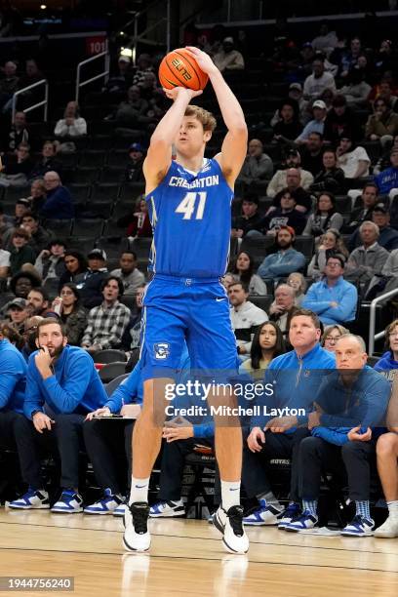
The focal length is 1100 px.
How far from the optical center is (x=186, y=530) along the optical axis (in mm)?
6680

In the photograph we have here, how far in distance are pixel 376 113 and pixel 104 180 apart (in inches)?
164

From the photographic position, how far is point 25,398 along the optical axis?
799cm

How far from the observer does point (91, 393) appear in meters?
8.09

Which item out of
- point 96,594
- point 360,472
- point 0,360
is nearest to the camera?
point 96,594

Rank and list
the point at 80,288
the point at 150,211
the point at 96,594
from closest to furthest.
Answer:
the point at 96,594, the point at 150,211, the point at 80,288

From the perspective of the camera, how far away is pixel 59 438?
774 cm

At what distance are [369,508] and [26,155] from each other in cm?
1183

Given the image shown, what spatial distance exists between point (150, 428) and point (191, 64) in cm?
182

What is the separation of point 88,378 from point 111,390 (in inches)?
29.3

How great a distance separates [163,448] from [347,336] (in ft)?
5.13

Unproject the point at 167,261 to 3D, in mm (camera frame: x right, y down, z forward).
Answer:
(-157, -181, 5465)

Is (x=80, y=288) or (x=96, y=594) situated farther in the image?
(x=80, y=288)

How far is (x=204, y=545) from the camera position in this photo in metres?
5.84

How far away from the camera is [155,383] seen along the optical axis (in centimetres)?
541

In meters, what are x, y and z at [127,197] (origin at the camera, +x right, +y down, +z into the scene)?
(-1.03, -1.45, 15.84)

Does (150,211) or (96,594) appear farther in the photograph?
(150,211)

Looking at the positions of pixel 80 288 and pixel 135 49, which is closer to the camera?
pixel 80 288

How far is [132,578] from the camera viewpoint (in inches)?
178

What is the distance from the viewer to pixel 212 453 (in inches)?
297

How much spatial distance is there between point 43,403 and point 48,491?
0.70 meters

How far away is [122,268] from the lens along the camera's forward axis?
503 inches

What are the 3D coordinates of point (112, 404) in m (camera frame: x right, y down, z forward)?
(-0.60, 0.74, 7.74)
